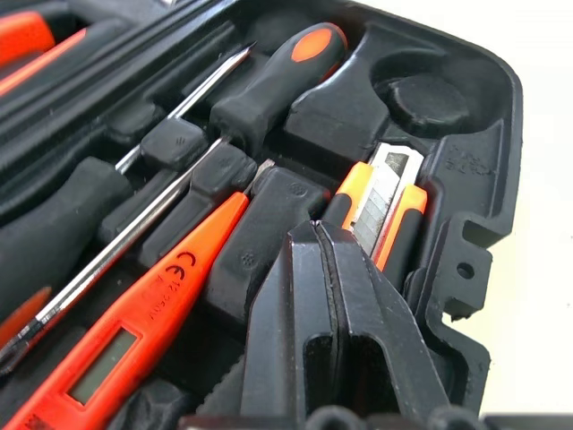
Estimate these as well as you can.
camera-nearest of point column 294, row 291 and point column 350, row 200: point column 294, row 291
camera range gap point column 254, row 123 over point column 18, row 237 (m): 0.03
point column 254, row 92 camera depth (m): 0.13
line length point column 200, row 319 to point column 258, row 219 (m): 0.03
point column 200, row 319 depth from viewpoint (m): 0.10
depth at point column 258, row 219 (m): 0.11
